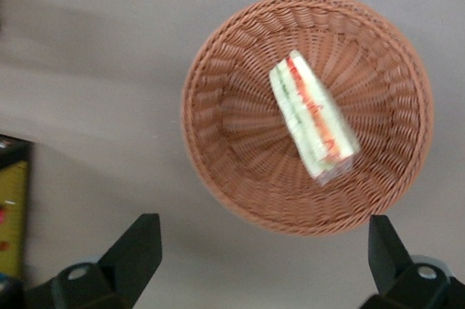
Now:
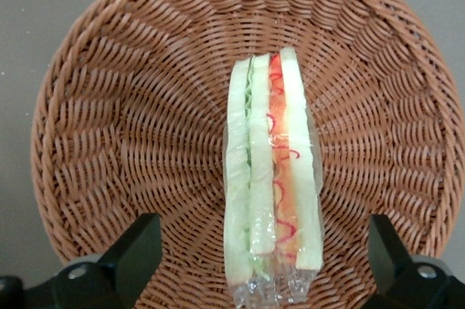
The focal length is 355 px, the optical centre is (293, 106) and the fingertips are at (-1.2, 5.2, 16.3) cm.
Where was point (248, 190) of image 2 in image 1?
[304, 135]
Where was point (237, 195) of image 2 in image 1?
[300, 139]
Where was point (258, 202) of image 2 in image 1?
[311, 138]
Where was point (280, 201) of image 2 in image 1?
[321, 132]
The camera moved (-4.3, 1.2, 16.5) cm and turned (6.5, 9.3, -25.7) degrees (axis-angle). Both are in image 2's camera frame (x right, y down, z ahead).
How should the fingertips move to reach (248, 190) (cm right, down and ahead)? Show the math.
In image 1: (304, 135)
Lens distortion: small, but the shift is too small to rely on once the turn is undone
Estimated depth: about 18.7 cm
Right of the camera = (x - centre x) * depth / focal length = (248 - 293) * 18.7 / 355 = -2.4 cm
Down from the camera = (y - centre y) * depth / focal length = (190 - 106) * 18.7 / 355 = 4.4 cm
Offset = (right, down, depth) - fingertips = (-2.4, 4.4, 18.7) - (-1.2, 5.2, 16.3) = (-1.2, -0.8, 2.4) cm
Between the fingers? no
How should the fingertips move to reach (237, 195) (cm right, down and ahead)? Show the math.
In image 1: (300, 139)
Lens distortion: small
With the camera's turn undone = (300, 139) rotated by (-6.5, -9.3, 25.7) degrees = (219, 166)
Shift in y = 166 - 195 = -29 px
Pixels from centre = 166 - 106 = 60 px
Depth = (focal length * move down - pixels from centre * move ahead) / shift = (355 * 1.2 - 60 * 16.5) / (-29) = (426 - 990) / (-29) = -564 / (-29) = 19.4 cm
Right of the camera = (x - centre x) * depth / focal length = (237 - 293) * 19.4 / 355 = -3.1 cm
Down from the camera = (y - centre y) * depth / focal length = (195 - 106) * 19.4 / 355 = 4.9 cm
Offset = (right, down, depth) - fingertips = (-3.1, 4.9, 19.4) - (-1.2, 5.2, 16.3) = (-1.9, -0.3, 3.1) cm
Between the fingers? no
